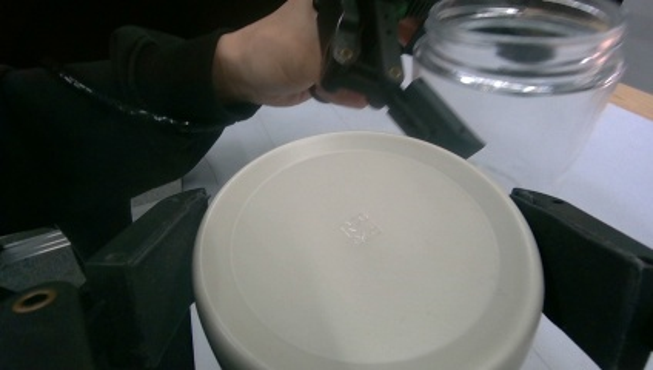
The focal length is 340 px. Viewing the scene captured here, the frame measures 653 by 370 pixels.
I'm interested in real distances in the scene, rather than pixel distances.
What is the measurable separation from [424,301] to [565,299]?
3.4 cm

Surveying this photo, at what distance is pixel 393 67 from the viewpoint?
141 mm

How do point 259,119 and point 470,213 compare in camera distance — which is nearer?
point 470,213

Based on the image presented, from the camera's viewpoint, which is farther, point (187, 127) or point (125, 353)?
point (187, 127)

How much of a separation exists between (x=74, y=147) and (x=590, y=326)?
0.311 metres

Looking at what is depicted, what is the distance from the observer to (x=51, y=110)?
0.780ft

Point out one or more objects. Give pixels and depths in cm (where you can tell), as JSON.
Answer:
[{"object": "lid", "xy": [362, 232], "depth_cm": 7.7}, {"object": "jar", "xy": [522, 85]}]

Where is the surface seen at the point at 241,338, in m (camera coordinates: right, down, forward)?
(-0.015, 0.028, 0.061)

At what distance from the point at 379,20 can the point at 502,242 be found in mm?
118

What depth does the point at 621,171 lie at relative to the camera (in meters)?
0.315

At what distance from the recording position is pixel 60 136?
0.807 ft

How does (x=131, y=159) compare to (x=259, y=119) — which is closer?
(x=131, y=159)

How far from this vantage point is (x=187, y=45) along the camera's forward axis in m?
0.238

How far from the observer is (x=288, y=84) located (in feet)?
0.742

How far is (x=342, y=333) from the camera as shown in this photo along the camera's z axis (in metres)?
0.062

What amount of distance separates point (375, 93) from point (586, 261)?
0.331 ft

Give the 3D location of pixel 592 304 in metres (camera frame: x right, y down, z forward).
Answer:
(0.053, 0.024, 0.067)

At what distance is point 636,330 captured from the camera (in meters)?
0.060
